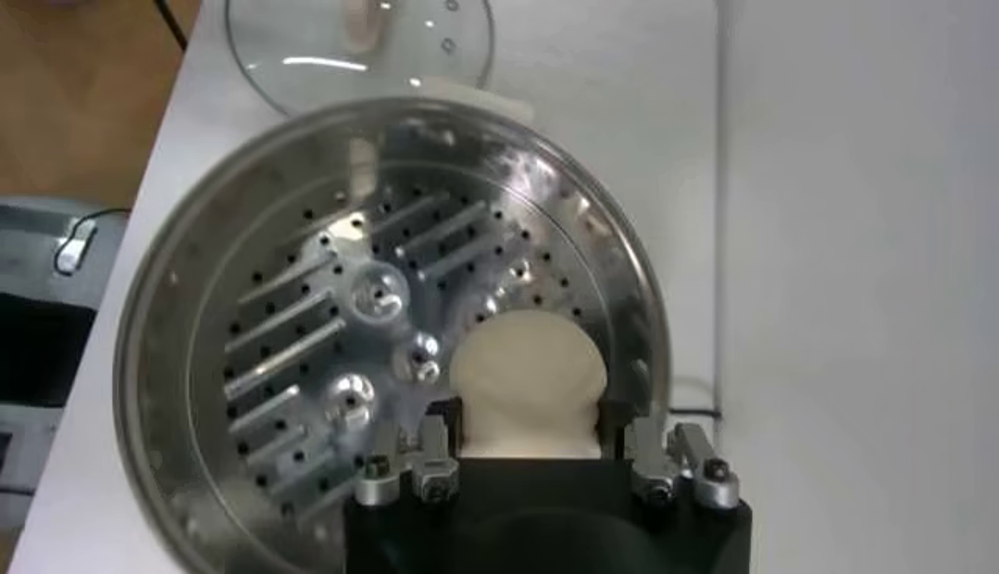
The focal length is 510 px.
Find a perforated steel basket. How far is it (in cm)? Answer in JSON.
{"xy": [400, 220], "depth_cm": 36.7}
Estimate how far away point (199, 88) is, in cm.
51.8
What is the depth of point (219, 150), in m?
0.504
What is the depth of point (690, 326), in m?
0.553
